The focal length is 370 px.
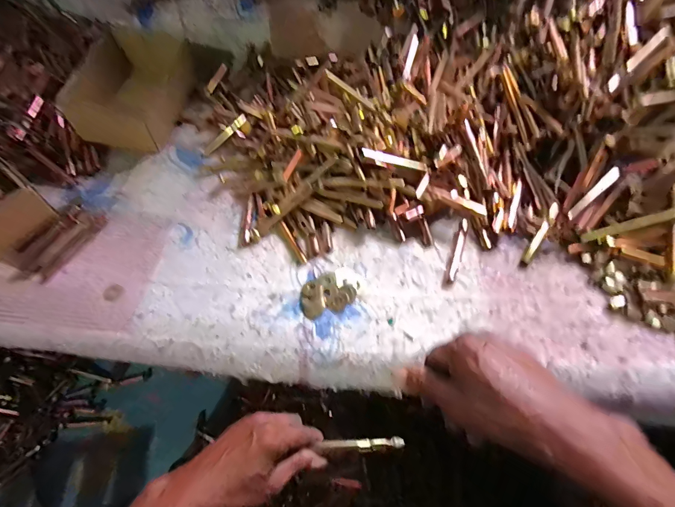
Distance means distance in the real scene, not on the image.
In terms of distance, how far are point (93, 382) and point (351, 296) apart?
0.787 meters

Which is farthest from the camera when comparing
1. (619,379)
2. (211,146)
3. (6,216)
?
(211,146)

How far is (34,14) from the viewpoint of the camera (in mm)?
669

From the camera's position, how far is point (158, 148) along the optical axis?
582 mm

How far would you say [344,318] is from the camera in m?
0.405

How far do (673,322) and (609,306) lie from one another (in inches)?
2.05

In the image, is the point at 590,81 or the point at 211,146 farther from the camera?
the point at 211,146

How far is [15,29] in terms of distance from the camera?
641 mm

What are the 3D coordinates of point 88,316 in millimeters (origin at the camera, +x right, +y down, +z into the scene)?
(-290, 74, 409)

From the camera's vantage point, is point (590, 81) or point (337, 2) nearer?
point (590, 81)

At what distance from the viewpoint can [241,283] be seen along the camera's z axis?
43.6 cm

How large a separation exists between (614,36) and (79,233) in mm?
685

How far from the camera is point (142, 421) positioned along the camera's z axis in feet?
2.635

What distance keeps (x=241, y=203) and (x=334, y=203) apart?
0.129m

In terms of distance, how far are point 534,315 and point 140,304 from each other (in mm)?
441

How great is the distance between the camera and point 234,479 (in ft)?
0.980

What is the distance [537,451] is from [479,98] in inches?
17.44

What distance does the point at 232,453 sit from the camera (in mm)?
308

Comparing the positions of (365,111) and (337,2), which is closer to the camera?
(365,111)

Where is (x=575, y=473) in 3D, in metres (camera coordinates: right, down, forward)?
(0.138, 0.129, 0.220)

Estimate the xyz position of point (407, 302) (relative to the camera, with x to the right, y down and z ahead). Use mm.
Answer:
(77, 55, 416)

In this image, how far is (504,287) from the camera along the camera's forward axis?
1.387 ft

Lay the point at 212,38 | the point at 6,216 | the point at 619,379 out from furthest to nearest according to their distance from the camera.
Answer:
the point at 212,38, the point at 6,216, the point at 619,379
